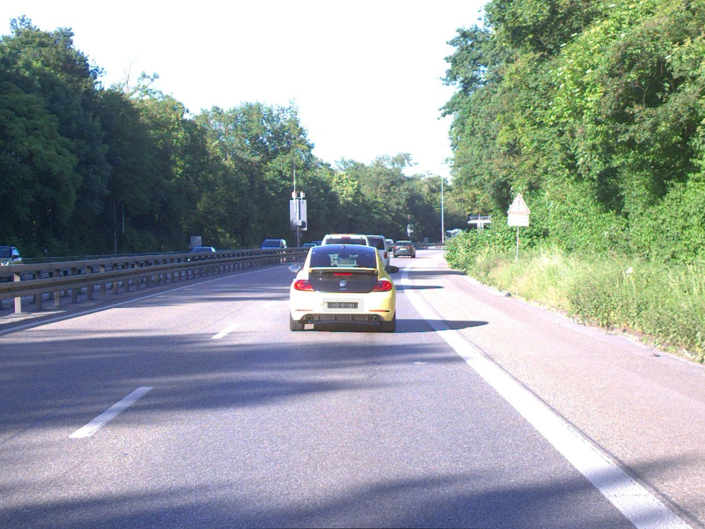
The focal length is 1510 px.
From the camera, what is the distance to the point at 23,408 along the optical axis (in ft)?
44.3

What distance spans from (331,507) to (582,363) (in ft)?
36.2

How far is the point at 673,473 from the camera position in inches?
400

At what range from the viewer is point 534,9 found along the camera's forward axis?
41007 mm

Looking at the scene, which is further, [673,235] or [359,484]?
[673,235]

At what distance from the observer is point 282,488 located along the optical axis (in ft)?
30.4

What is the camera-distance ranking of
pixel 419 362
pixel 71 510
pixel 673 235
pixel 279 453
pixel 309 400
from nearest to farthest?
pixel 71 510
pixel 279 453
pixel 309 400
pixel 419 362
pixel 673 235

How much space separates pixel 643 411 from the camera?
13631mm

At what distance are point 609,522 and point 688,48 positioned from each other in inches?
1044

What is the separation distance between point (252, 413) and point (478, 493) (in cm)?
457

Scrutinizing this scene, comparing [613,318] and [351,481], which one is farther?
[613,318]

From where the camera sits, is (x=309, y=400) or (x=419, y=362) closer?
(x=309, y=400)

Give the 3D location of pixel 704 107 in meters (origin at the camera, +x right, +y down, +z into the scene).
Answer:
(7.63, -3.38, 32.71)

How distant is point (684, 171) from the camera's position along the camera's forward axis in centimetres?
4220

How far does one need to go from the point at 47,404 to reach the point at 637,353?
9.83 meters

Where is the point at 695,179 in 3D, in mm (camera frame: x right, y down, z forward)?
(8246, -2034, 36290)

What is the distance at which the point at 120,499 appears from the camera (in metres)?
8.82

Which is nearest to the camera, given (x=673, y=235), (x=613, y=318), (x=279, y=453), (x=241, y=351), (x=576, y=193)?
(x=279, y=453)

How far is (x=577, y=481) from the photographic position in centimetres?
965

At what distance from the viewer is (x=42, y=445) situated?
437 inches

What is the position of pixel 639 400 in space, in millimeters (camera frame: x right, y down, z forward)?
(2769, 1308, 14578)

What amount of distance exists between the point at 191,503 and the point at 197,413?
14.6 ft

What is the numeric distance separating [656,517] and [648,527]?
0.59ft
